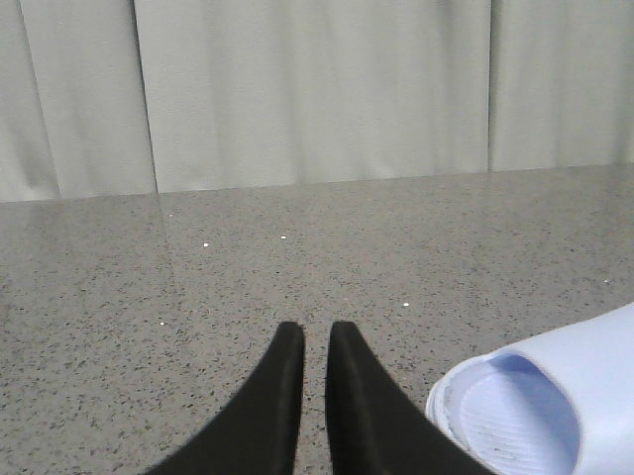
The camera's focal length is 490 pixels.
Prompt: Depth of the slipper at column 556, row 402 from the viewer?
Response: Approximately 221 millimeters.

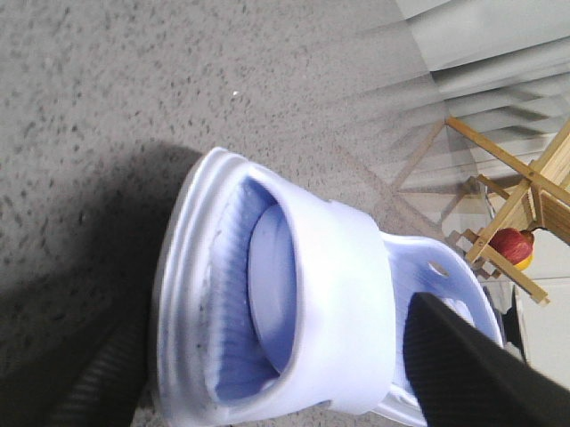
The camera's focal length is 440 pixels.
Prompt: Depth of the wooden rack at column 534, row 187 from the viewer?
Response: Approximately 810 millimeters.

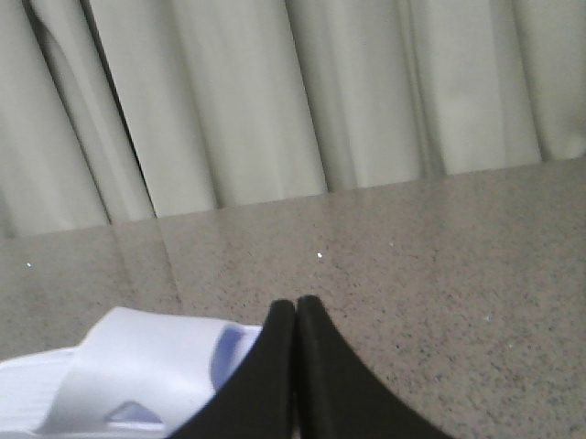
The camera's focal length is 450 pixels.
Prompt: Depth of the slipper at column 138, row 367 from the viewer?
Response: Approximately 251 millimeters.

